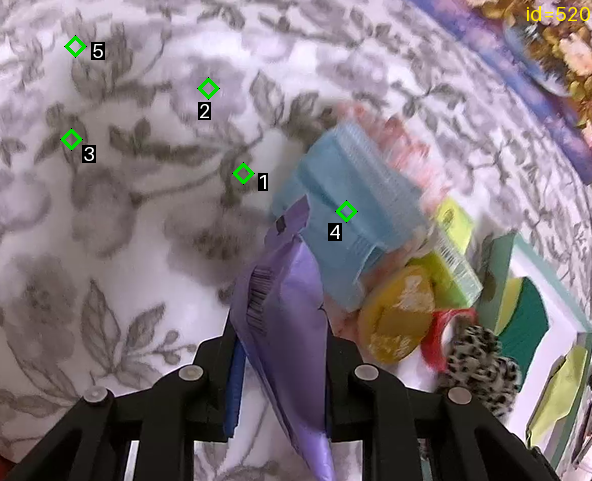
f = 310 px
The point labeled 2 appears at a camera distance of 20.5 cm.
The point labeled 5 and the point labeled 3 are 10.1 cm apart.
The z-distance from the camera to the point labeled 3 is 16.5 cm.
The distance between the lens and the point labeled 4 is 15.6 cm.
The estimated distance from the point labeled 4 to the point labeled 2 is 14.2 cm.
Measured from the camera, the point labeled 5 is 17.6 cm away.
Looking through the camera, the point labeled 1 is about 20.0 cm away.
